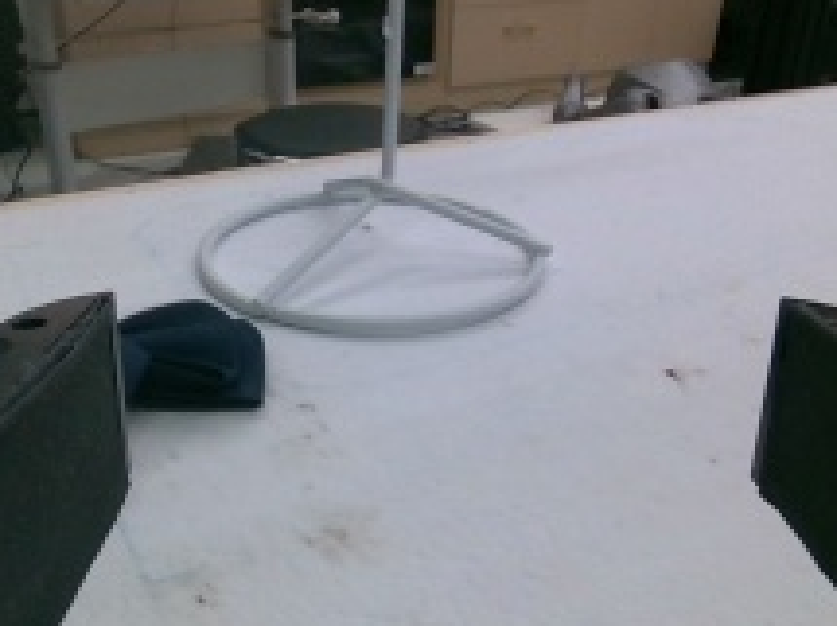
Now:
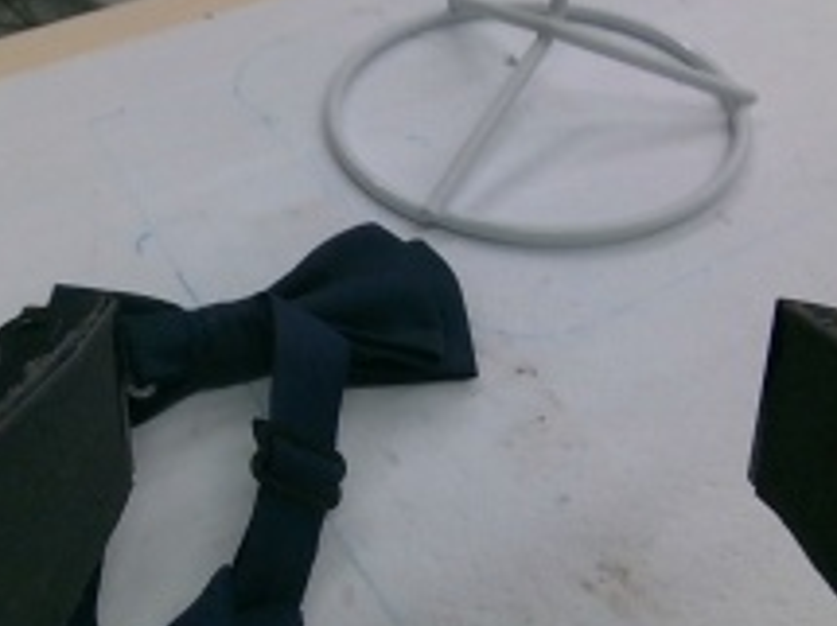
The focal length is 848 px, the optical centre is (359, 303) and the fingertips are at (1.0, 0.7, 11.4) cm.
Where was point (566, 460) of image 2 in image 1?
[320, 463]
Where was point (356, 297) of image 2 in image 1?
[173, 339]
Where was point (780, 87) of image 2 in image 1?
[579, 249]
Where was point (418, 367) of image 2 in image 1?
[211, 387]
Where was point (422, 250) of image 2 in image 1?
[242, 323]
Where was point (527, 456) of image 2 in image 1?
[288, 459]
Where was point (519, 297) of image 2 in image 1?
[318, 363]
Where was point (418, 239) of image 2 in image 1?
[243, 319]
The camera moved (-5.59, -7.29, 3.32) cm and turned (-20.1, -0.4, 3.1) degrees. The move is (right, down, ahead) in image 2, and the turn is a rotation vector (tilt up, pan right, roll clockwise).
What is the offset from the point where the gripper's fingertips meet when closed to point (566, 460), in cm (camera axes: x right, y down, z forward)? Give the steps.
Same point in image 1: (320, 463)
Lens distortion: small
With the camera's turn undone = (320, 463) rotated by (20.1, 0.4, -3.1) degrees = (327, 164)
Parallax in y = 164 - 460 = -296 px
Pixels from centre = 164 - 303 = -139 px
Depth = (focal length * move down - pixels from centre * move ahead) / parallax = (848 * (-7.29) - (-139) * 3.32) / (-296) = (-6181.92 - (-461.48)) / (-296) = -5720.44 / (-296) = 19.3 cm
Right of the camera = (x - centre x) * depth / focal length = (566 - 359) * 19.3 / 848 = 4.7 cm
Down from the camera = (y - centre y) * depth / focal length = (460 - 303) * 19.3 / 848 = 3.6 cm
From the fingertips = (right, down, depth) - fingertips = (4.7, 3.6, 19.3) - (1.0, 0.7, 11.4) = (3.7, 2.9, 7.9) cm
Would the fingertips close on that exact spot? no
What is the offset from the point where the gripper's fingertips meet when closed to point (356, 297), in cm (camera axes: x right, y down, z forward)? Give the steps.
Same point in image 1: (173, 339)
Lens distortion: small
With the camera's turn undone = (173, 339) rotated by (20.1, 0.4, -3.1) degrees = (165, 44)
Parallax in y = 44 - 297 = -253 px
Pixels from centre = 44 - 303 = -259 px
Depth = (focal length * move down - pixels from centre * move ahead) / parallax = (848 * (-7.29) - (-259) * 3.32) / (-253) = (-6181.92 - (-859.88)) / (-253) = -5322.04 / (-253) = 21.0 cm
Right of the camera = (x - centre x) * depth / focal length = (356 - 359) * 21.0 / 848 = -0.1 cm
Down from the camera = (y - centre y) * depth / focal length = (297 - 303) * 21.0 / 848 = -0.1 cm
From the fingertips = (right, down, depth) - fingertips = (-0.1, -0.1, 21.0) - (1.0, 0.7, 11.4) = (-1.1, -0.8, 9.6) cm
Would the fingertips close on that exact spot? no
